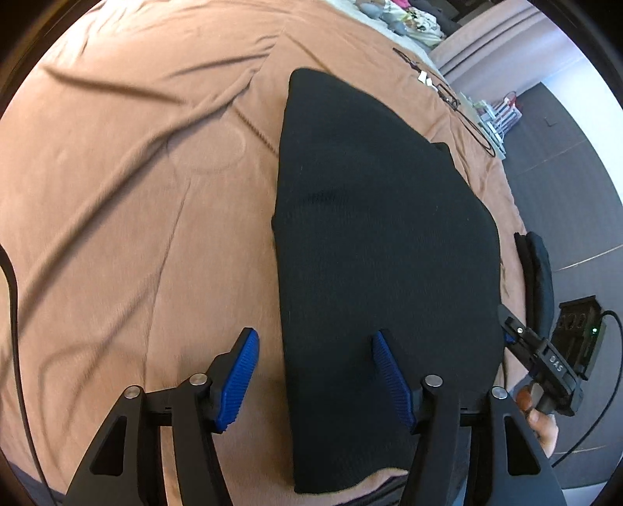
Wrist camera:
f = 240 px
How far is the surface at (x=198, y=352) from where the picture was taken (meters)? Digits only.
0.100
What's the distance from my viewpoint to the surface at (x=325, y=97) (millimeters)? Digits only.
189
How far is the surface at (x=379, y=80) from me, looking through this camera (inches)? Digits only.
11.6
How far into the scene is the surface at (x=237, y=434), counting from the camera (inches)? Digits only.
3.8
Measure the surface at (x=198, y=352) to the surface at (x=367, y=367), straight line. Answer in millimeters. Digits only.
91
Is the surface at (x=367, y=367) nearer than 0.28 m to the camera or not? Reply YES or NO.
YES
